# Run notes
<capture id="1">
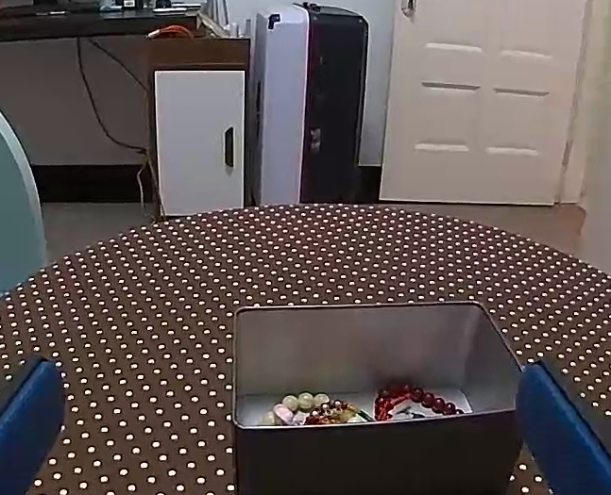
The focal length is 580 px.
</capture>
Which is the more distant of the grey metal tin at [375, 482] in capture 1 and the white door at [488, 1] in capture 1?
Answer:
white door
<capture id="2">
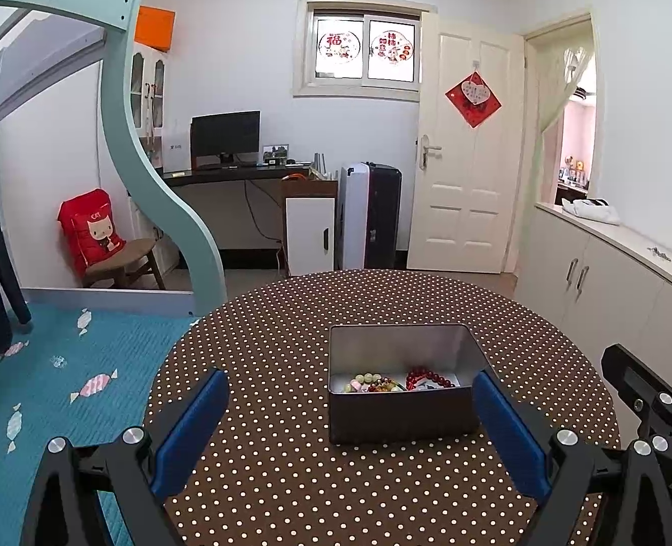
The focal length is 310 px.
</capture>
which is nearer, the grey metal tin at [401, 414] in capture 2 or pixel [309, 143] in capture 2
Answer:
grey metal tin at [401, 414] in capture 2
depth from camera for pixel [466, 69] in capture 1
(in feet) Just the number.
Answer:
7
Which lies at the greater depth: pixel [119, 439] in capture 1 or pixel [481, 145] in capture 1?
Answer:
pixel [481, 145] in capture 1
